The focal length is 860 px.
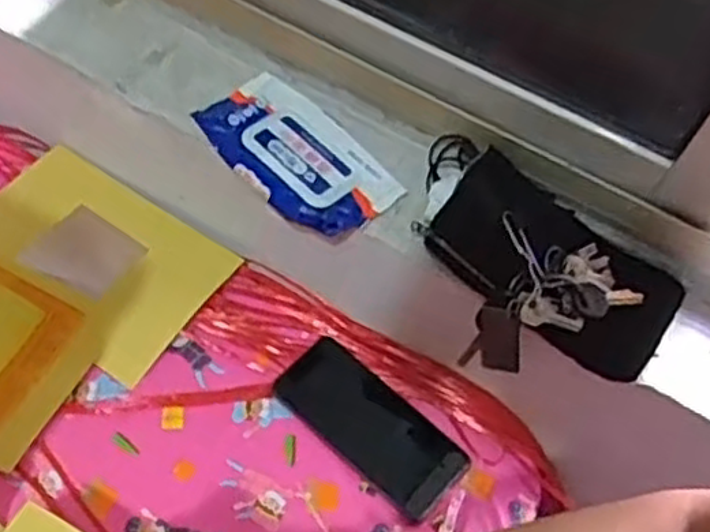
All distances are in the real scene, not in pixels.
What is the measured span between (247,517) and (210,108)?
339 millimetres

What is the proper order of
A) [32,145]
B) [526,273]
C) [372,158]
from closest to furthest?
[526,273] → [372,158] → [32,145]

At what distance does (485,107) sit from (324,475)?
325mm

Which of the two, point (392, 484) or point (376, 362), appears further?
point (392, 484)

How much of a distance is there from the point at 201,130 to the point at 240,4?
125mm

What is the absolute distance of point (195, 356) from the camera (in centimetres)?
75.6

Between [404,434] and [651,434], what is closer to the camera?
[651,434]

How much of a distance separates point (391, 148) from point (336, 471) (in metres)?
0.274

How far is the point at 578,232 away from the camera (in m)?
0.710

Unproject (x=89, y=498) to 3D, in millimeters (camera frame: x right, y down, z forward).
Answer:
(-210, 184, 667)

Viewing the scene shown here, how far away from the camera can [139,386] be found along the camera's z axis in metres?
0.733

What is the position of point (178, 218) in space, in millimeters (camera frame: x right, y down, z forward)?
(-172, -46, 827)

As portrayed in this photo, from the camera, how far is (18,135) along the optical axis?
34.45 inches

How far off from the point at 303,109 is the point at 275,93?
3.0cm

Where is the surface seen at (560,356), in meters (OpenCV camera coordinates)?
(0.151, 0.067, 0.659)

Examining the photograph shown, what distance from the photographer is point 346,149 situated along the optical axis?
72.9cm

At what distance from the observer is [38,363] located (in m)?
0.720

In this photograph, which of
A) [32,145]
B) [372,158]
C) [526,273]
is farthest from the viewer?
[32,145]

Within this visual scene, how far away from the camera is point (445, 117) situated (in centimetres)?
71.6

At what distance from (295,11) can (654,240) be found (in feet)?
1.136

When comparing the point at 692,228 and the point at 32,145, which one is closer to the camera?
the point at 692,228

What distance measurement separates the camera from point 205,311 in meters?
0.774

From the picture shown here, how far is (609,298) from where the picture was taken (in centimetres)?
66.2
